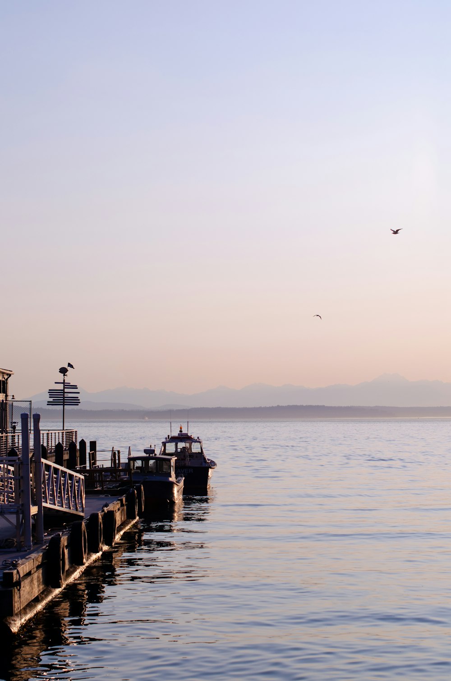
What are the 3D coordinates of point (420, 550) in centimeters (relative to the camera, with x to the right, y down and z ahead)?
(700, 755, 3023)

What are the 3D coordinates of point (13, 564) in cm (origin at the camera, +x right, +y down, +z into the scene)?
(-463, 490, 1836)

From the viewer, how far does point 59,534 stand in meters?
22.0

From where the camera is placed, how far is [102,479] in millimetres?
44719

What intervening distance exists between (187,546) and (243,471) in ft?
151

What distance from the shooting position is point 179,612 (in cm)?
2064

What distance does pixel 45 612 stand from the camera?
66.5 feet

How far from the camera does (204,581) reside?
24609 millimetres

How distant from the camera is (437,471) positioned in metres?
75.5

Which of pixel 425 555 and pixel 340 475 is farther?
pixel 340 475

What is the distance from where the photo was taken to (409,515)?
41.6 m

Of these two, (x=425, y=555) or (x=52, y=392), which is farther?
(x=52, y=392)

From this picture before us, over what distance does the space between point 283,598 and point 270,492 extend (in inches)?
1301

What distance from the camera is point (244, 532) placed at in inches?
1403

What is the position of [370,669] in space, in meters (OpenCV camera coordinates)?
(2.80, 6.33, 16.16)

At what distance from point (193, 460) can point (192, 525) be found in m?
20.6

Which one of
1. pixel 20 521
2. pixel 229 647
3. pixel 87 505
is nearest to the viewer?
pixel 229 647

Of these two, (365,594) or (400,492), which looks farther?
(400,492)

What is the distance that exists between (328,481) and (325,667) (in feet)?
157

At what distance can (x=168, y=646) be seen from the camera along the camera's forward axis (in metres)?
17.7

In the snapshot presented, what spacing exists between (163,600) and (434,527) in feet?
59.9

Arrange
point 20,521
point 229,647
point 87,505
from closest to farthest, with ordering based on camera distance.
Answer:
point 229,647 < point 20,521 < point 87,505

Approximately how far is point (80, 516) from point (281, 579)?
27.1 feet
